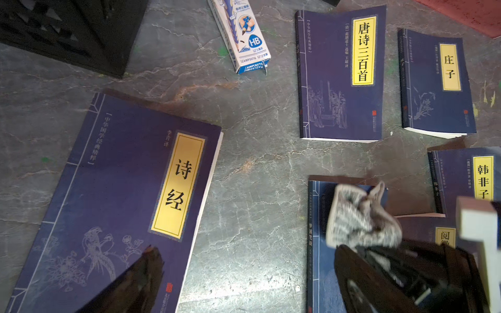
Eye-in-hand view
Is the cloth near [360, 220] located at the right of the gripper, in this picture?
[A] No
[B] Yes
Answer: [B] Yes
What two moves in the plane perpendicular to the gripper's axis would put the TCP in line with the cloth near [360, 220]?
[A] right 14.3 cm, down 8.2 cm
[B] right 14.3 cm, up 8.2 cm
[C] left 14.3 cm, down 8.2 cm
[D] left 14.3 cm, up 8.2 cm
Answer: [A] right 14.3 cm, down 8.2 cm
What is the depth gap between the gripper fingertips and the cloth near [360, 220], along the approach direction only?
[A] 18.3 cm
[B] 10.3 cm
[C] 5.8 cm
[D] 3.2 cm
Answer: [B] 10.3 cm
